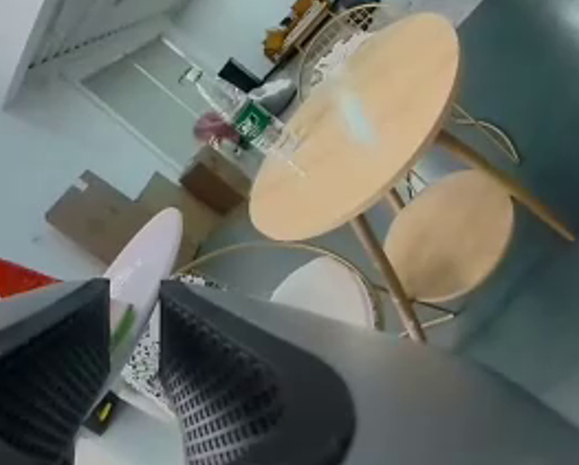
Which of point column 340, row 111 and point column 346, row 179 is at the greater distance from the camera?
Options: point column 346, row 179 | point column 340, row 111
point column 340, row 111

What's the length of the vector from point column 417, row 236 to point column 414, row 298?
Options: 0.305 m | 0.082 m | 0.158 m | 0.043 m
0.158 m

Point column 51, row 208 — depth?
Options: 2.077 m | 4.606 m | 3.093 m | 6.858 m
2.077 m

